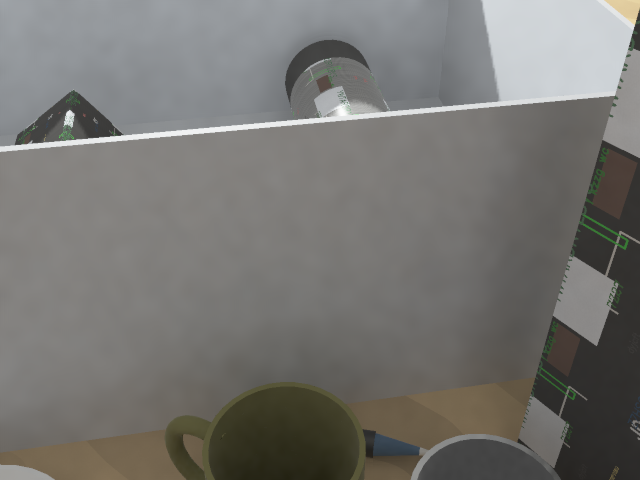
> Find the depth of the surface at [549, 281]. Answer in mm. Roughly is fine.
451
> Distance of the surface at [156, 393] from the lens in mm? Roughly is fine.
455
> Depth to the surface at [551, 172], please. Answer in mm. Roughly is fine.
396
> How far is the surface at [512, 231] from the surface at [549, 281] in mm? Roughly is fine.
54
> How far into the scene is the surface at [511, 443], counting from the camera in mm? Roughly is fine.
366
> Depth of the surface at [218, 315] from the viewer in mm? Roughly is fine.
422
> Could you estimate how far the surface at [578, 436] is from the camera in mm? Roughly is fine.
405
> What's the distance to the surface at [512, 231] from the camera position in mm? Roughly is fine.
419
